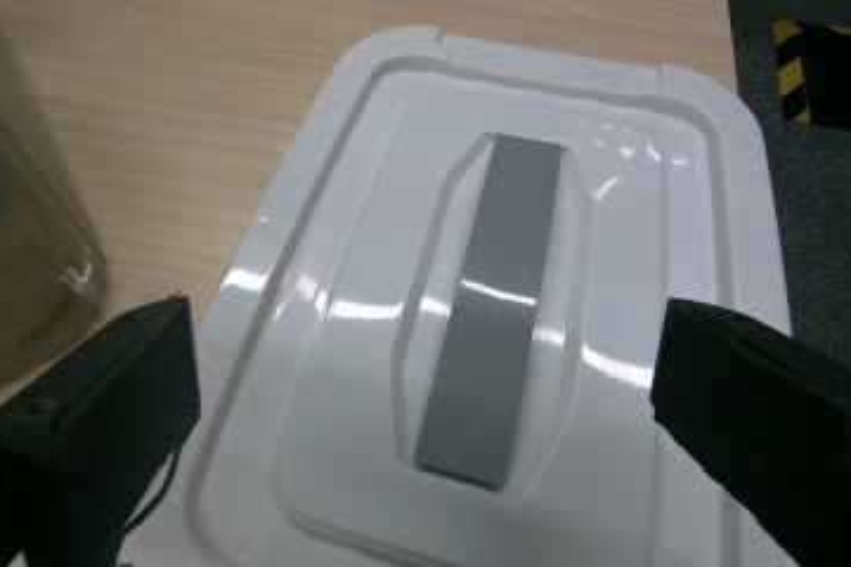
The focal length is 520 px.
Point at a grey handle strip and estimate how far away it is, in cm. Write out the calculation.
Location: (476, 395)
Edge pixels: (454, 300), (532, 318)
Apparent size = sqrt((532 - 454)^2 + (318 - 300)^2) = 80 px
True size ≈ 2.4 cm
Depth = focal length * true size / apparent size = 520 * 2.4 / 80 = 15.6 cm
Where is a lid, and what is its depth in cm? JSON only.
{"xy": [518, 192], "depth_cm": 18.0}
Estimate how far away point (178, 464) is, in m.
0.14
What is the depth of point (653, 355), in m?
0.15
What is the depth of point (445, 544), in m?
0.13
